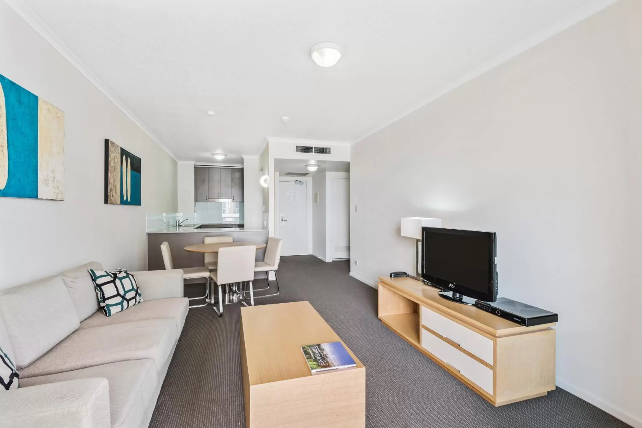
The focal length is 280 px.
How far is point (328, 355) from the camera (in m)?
1.617
